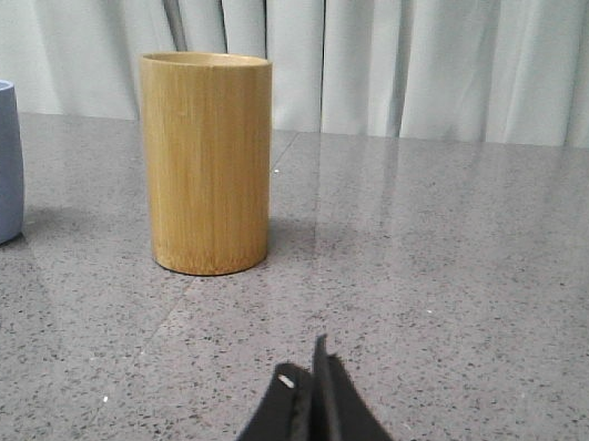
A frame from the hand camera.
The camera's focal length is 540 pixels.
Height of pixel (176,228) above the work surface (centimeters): 3.2
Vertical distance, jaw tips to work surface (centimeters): 8.5
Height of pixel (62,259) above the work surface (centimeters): 0.0
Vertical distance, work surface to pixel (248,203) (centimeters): 4.7
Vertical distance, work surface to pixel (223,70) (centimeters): 12.7
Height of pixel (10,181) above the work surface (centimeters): 4.6
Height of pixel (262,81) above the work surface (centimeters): 11.9
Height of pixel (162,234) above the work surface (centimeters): 2.5
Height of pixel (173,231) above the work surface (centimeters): 2.9
